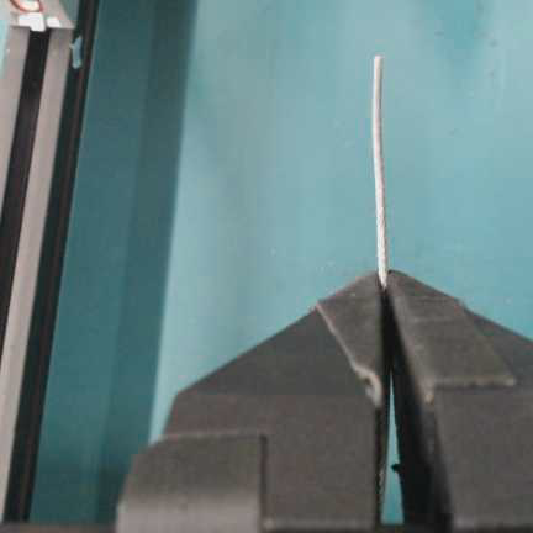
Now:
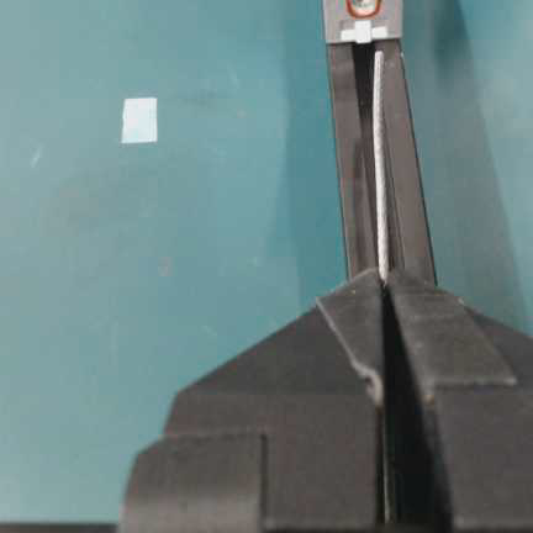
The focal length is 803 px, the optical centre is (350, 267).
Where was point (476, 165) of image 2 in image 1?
[166, 132]
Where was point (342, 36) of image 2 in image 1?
[19, 21]
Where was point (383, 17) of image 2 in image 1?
[49, 13]
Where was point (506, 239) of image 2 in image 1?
[172, 205]
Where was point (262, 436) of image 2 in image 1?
on the gripper
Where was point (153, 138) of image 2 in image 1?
out of view
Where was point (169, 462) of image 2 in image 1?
on the gripper
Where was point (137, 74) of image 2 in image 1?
out of view
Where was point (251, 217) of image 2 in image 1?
out of view
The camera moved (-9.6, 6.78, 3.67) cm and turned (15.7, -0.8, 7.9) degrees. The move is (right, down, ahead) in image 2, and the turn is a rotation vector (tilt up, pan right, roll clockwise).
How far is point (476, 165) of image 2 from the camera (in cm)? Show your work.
In image 1: (166, 132)
Lens distortion: small
Corrected for the turn = (166, 132) rotated by (-15.7, 0.8, -7.9) degrees = (177, 379)
Shift in x = 177 - 476 = -299 px
Pixels from centre = 177 - 350 = -173 px
Depth = (focal length × move right - pixels from centre × move ahead) / shift = (803 × (-9.6) - (-173) × 3.67) / (-299) = (-7708.8 - (-634.91)) / (-299) = -7073.89 / (-299) = 23.7 cm
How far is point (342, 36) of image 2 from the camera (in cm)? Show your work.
In image 1: (19, 21)
Lens distortion: small
Corrected for the turn = (19, 21) rotated by (-15.7, 0.8, -7.9) degrees = (29, 293)
Shift in x = 29 - 342 = -313 px
Pixels from centre = 29 - 350 = -321 px
Depth = (focal length × move right - pixels from centre × move ahead) / shift = (803 × (-9.6) - (-321) × 3.67) / (-313) = (-7708.8 - (-1178.07)) / (-313) = -6530.73 / (-313) = 20.9 cm
